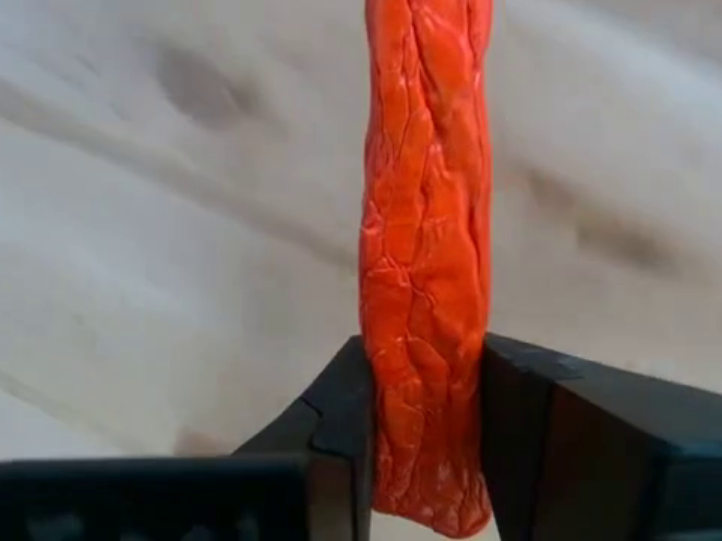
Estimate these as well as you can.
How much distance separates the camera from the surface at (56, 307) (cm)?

15.5 cm

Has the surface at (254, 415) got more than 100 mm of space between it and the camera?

yep

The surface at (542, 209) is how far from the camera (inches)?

5.5 in

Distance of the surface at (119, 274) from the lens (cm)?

15.2 cm

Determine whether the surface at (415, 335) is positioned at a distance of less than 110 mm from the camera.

yep

